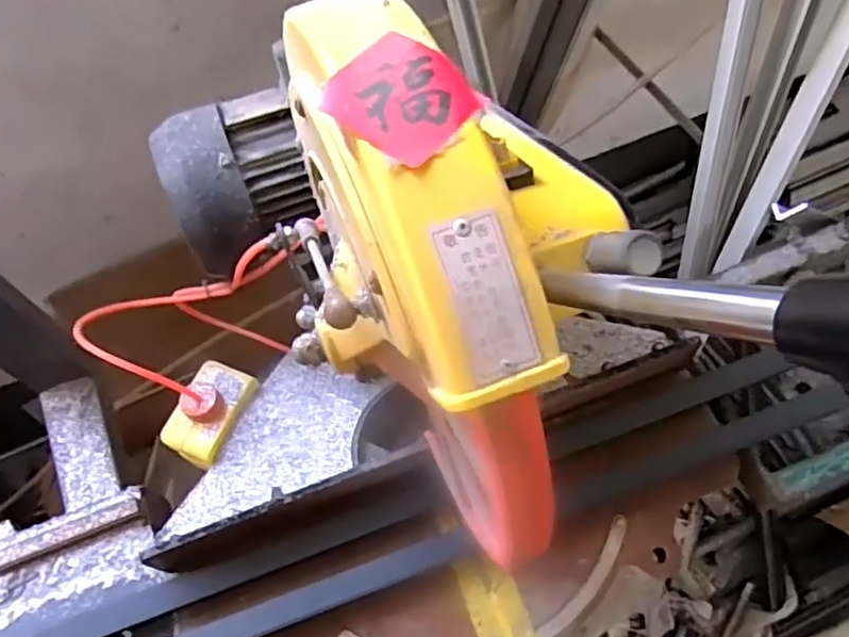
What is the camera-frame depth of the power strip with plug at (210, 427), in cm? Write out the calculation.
Edges: (234, 368), (181, 457)
Real size across the view: about 10.4 cm
Apparent size = sqrt((234 - 181)^2 + (457 - 368)^2) = 104 px
Focal length: about 660 px
Depth = focal length * real size / apparent size = 660 * 10.4 / 104 = 66.0 cm
